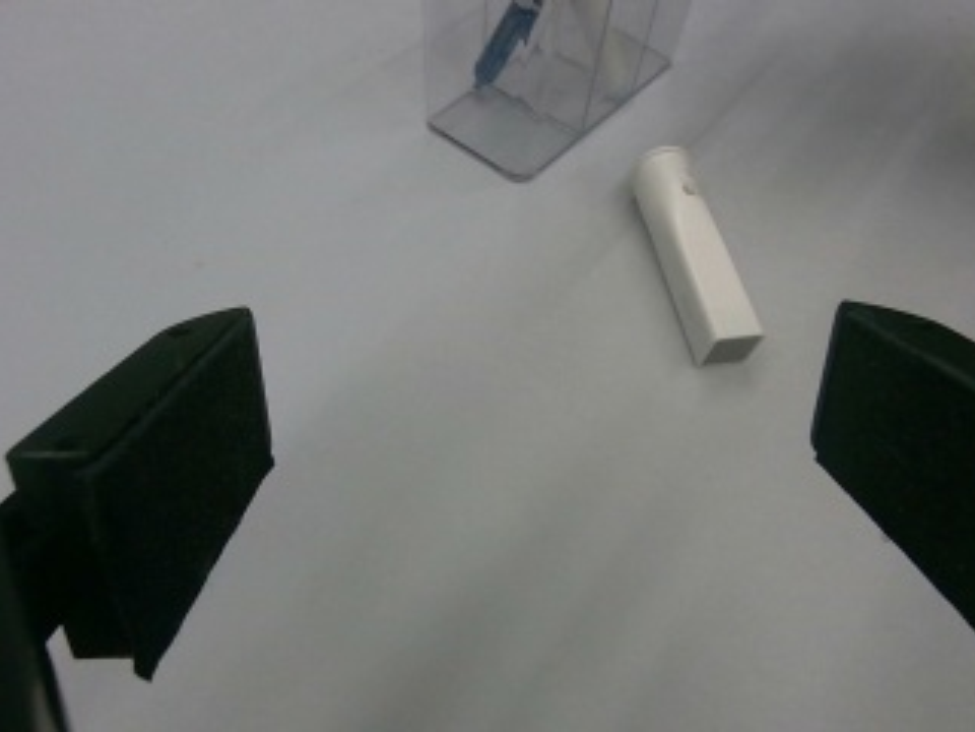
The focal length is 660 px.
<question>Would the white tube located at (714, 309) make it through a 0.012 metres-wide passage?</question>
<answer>nope</answer>
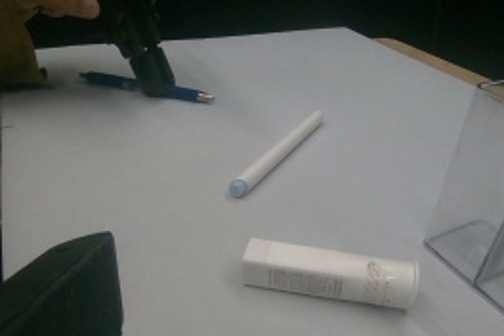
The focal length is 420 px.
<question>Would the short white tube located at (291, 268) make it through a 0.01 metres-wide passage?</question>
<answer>nope</answer>
